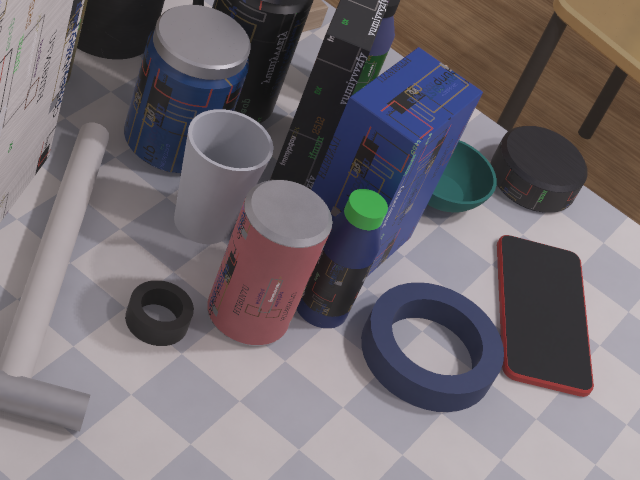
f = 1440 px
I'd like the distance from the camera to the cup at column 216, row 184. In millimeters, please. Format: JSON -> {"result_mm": 1103}
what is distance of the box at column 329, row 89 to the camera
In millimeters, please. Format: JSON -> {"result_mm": 1151}
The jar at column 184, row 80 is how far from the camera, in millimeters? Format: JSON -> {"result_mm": 1131}
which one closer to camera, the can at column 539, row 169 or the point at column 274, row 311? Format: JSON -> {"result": "point at column 274, row 311"}
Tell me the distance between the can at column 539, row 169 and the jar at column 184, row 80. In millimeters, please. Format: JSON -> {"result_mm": 351}
